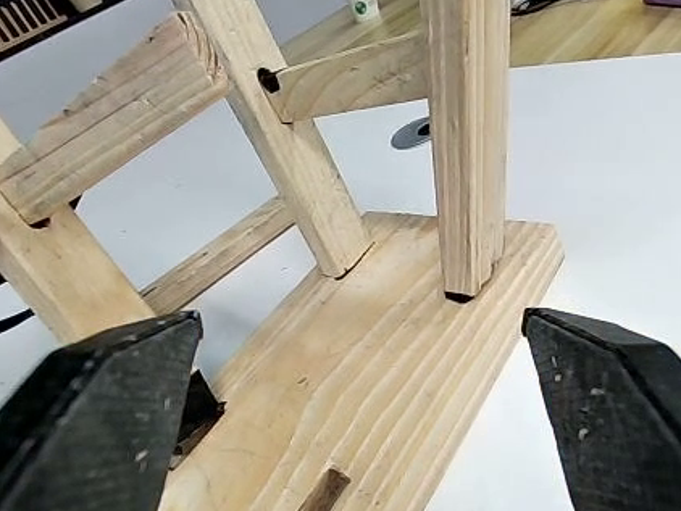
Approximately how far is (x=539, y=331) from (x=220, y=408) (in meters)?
0.194

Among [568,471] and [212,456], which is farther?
[212,456]

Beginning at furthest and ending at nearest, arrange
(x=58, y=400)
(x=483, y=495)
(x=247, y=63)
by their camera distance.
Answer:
(x=247, y=63), (x=483, y=495), (x=58, y=400)

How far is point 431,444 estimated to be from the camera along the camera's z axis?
197mm

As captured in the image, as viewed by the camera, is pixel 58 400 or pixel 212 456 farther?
pixel 212 456

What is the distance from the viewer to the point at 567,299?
9.88 inches

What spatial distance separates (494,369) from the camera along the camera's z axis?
22.6 cm

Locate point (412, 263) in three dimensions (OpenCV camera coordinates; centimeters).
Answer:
(4.2, 0.5, 28.8)

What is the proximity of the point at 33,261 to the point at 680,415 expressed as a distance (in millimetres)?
231

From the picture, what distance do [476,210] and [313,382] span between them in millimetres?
113

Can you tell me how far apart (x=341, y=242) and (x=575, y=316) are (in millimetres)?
222

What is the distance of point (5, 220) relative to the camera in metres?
0.207

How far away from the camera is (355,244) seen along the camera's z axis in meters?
0.315

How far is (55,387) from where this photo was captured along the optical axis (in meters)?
0.062

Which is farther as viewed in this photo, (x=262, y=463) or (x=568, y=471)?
(x=262, y=463)

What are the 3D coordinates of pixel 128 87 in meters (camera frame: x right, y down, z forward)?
(-0.080, -0.062, 0.195)

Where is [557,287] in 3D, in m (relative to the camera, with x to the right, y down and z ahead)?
(0.117, 0.017, 0.260)

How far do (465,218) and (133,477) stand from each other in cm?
17.7

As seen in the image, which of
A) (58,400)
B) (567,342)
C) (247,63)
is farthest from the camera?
(247,63)

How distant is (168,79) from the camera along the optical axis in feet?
0.626

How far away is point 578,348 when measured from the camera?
0.254 feet

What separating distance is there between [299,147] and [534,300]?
154 millimetres

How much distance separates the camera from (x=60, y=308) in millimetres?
216
